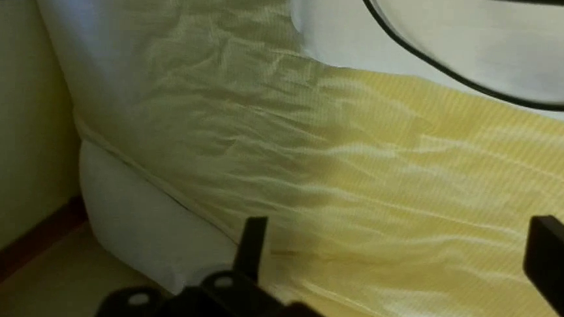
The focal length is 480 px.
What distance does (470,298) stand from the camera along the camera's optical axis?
768 millimetres

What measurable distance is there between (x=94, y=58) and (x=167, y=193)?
425mm

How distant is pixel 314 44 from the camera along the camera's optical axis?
518 mm

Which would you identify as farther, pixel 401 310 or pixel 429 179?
pixel 401 310

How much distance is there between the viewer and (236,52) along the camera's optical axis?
0.828 meters

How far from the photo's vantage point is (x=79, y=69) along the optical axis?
1263 mm

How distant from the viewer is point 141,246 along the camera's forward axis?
4.825ft

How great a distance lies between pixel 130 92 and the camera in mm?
1170

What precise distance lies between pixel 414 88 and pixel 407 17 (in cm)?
24.7

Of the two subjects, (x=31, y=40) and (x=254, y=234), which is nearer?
(x=254, y=234)

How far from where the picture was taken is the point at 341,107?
28.63 inches

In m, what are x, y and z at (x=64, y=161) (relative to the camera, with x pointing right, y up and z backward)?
(-0.695, -0.011, -1.581)

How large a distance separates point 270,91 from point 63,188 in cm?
109.2

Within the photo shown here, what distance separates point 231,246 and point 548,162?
91.3 centimetres

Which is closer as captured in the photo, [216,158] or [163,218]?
[216,158]

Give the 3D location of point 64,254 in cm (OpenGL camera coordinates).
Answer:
(-74.1, -32.9, -168.1)

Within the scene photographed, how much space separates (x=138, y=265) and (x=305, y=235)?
0.732 metres

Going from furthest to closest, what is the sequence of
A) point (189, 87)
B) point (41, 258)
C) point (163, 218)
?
point (41, 258) → point (163, 218) → point (189, 87)

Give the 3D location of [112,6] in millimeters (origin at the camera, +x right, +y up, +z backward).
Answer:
(-340, 305, -999)

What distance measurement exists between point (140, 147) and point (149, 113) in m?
0.172

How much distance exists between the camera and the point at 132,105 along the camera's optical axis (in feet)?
3.956

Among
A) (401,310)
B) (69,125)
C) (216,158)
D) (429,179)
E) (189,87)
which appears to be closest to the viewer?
(429,179)

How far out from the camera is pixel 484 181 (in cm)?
61.7
